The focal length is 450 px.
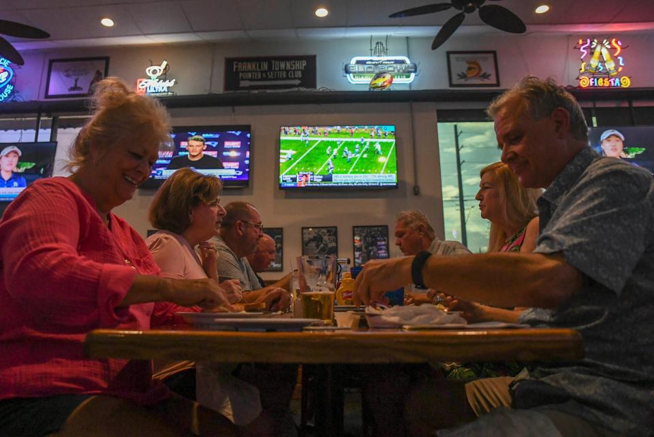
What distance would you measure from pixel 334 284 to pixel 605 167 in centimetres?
72

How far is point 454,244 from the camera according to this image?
3869 millimetres

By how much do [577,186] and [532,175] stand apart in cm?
28

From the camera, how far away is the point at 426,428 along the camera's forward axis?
1203mm

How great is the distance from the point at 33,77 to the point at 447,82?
5.71 meters

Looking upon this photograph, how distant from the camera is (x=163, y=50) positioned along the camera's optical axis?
6129 millimetres

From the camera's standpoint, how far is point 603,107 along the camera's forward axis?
19.0 ft

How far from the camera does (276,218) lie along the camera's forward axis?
547 centimetres

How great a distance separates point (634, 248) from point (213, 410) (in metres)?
1.04

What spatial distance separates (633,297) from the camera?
3.01 feet

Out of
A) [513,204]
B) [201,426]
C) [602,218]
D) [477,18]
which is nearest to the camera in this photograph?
[602,218]

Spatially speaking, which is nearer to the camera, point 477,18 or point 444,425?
point 444,425

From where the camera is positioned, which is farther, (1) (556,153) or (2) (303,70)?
(2) (303,70)

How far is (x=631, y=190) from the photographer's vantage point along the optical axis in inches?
36.9

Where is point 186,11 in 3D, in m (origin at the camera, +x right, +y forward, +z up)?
(-1.66, 5.25, 2.45)

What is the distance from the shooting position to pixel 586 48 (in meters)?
5.95

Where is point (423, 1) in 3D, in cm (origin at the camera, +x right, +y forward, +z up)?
(111, 513, 250)

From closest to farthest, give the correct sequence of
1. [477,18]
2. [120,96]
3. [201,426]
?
[201,426]
[120,96]
[477,18]

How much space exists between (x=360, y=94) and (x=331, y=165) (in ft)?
3.26

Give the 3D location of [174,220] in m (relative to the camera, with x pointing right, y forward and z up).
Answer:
(-0.80, 2.34, -0.01)

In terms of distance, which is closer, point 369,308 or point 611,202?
point 611,202

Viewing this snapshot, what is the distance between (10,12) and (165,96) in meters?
1.90

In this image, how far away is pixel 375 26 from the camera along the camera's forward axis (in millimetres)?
5691
